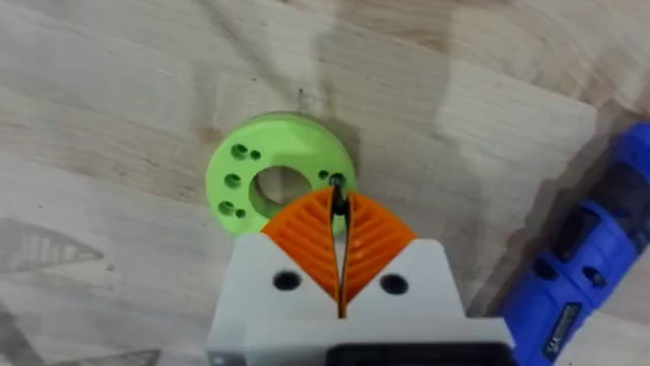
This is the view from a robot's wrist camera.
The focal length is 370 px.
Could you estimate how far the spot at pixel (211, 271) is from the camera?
28 cm.
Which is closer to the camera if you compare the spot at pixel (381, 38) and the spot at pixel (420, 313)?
The spot at pixel (420, 313).
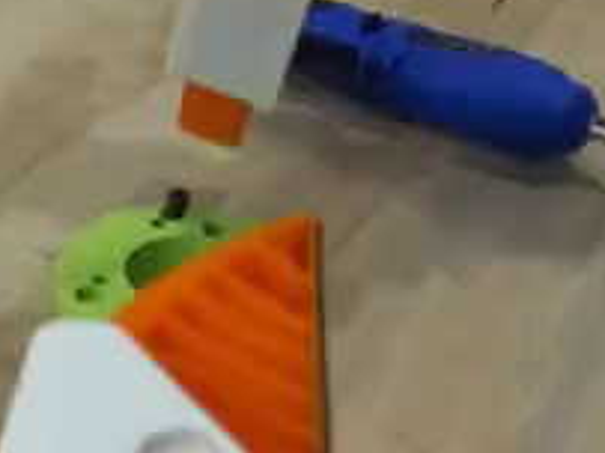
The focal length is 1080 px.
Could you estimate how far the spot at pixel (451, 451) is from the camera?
37 cm.
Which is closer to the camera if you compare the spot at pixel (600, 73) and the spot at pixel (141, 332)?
The spot at pixel (141, 332).
